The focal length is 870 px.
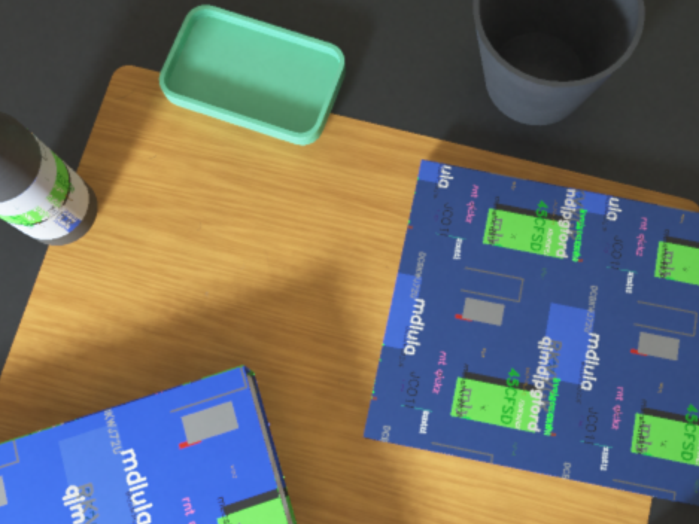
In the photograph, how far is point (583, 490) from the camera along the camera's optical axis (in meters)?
0.457

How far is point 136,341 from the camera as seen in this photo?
1.613 ft

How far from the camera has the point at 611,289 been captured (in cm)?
46.8

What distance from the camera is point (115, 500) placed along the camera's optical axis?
0.440 meters

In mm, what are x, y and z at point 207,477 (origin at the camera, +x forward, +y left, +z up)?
(440, 69, -106)

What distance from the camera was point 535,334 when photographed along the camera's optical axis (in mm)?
465

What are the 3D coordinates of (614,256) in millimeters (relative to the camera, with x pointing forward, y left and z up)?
(472, -146, 3)

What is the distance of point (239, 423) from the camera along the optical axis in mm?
445

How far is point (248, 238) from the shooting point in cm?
50.1

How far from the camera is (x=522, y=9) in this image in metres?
0.494
